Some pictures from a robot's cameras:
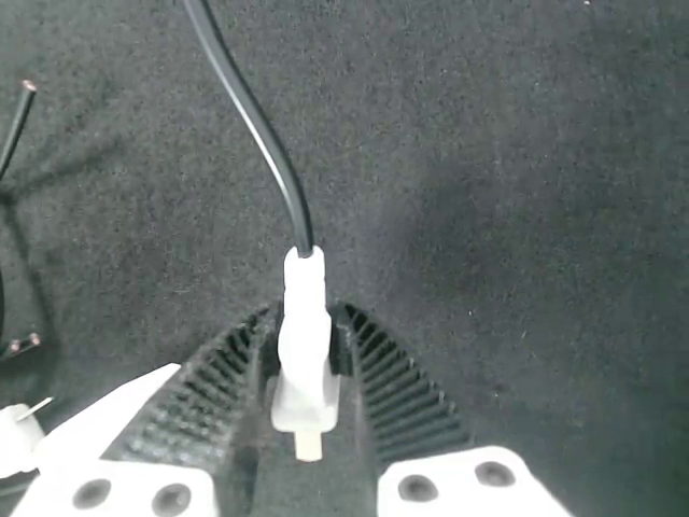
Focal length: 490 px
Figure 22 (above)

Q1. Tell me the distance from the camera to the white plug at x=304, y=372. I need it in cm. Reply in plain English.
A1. The camera is 11.7 cm from the white plug at x=304, y=372.

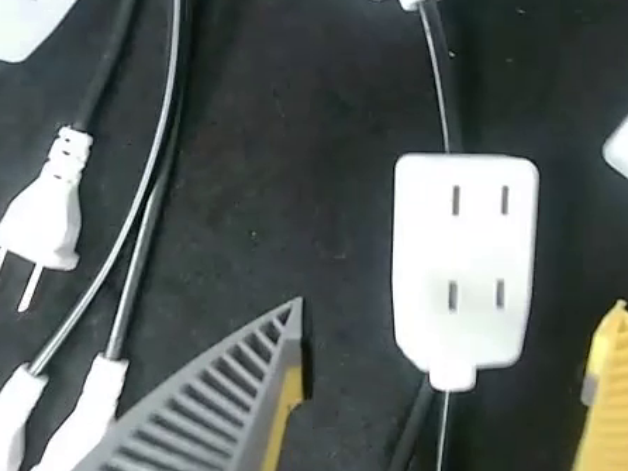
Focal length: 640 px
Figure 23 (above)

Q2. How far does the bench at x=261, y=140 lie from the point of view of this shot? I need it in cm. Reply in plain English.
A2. It's roughly 17.6 cm from the lens.

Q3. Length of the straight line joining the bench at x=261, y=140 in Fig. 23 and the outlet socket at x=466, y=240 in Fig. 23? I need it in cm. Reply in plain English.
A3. Roughly 6.8 cm.

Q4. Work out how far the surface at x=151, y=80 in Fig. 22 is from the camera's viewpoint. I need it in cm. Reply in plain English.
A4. The depth is 18.1 cm.

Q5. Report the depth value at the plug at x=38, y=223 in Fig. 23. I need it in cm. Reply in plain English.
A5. About 18.0 cm from the camera.

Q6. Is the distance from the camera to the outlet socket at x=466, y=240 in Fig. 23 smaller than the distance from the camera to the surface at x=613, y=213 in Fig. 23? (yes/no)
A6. yes

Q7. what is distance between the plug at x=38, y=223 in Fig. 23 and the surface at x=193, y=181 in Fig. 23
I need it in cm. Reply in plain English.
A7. About 4.3 cm apart.

